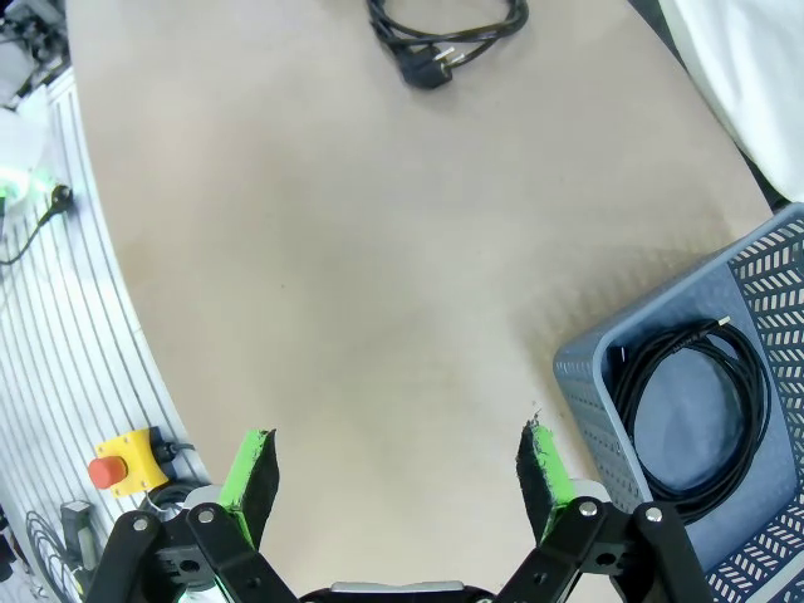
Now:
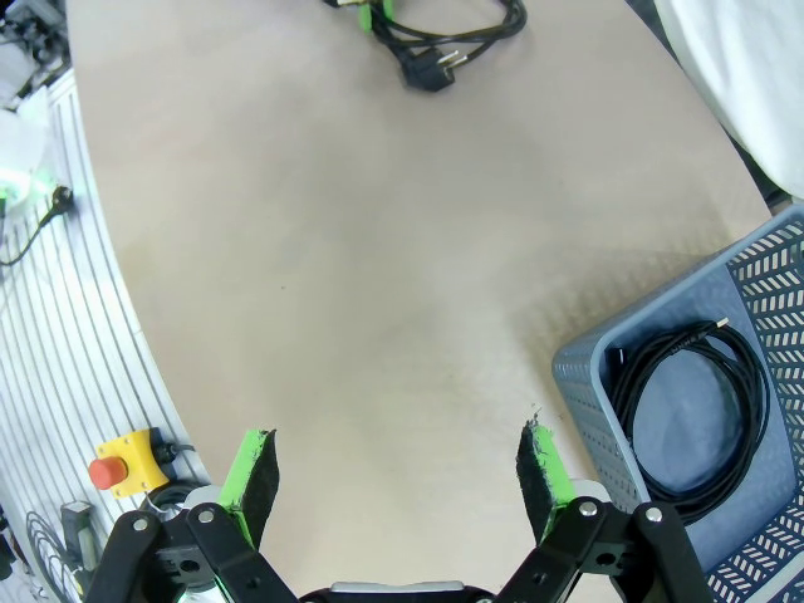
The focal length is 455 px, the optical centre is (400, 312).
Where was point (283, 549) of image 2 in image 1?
[282, 548]
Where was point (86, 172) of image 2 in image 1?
[85, 171]
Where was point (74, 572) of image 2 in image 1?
[74, 571]
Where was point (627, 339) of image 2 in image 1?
[629, 338]
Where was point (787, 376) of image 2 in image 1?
[788, 374]
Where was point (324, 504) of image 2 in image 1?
[325, 503]
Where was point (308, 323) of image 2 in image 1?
[308, 321]
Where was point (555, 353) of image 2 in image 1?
[557, 352]
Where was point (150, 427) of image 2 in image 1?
[149, 426]
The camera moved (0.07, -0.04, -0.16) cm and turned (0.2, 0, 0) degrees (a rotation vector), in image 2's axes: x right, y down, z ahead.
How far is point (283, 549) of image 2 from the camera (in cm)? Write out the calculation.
Match in image 1: (282, 548)
Lens distortion: too large to triangulate
Depth ≈ 35.5 cm
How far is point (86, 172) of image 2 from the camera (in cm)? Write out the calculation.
Match in image 1: (85, 171)
Lens distortion: too large to triangulate
Depth ≈ 54.9 cm
